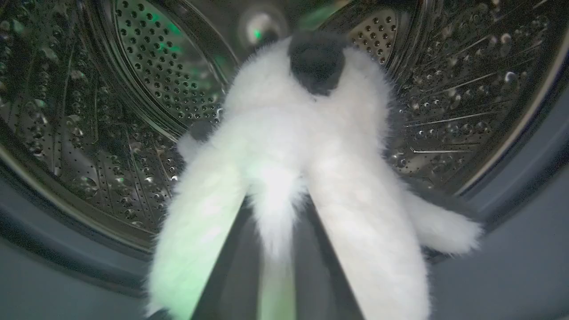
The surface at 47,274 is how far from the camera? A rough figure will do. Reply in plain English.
The camera sees the surface at 47,274 at a depth of 11 cm.

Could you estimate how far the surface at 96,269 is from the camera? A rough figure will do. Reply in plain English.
From where the picture was taken, the surface at 96,269 is about 13 cm away.

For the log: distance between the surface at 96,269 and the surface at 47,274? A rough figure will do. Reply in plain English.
The segment joining the surface at 96,269 and the surface at 47,274 has a length of 3 cm.

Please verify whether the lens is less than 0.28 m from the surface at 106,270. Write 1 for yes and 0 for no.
1

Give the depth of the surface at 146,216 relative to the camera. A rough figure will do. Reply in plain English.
In this image, the depth of the surface at 146,216 is roughly 18 cm.

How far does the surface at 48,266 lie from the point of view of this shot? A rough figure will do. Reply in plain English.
The surface at 48,266 sits 11 cm from the camera.

